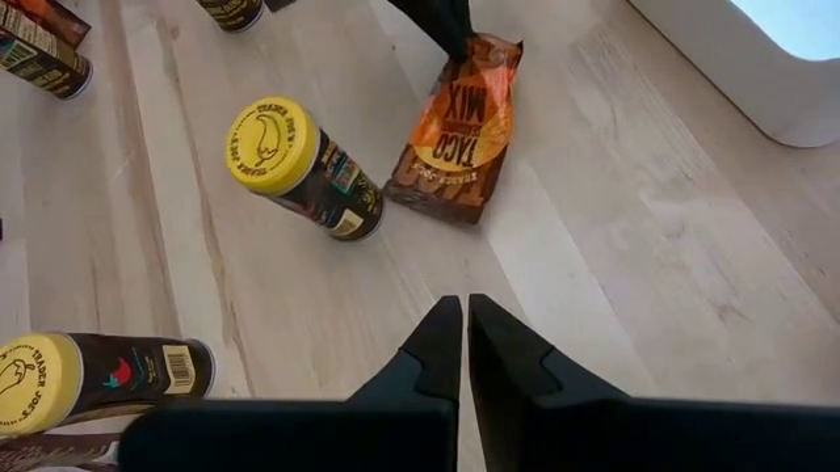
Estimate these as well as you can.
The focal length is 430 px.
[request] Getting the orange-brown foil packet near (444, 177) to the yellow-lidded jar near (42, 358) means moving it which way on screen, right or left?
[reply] Left
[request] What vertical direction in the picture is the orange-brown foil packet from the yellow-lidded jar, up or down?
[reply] Up
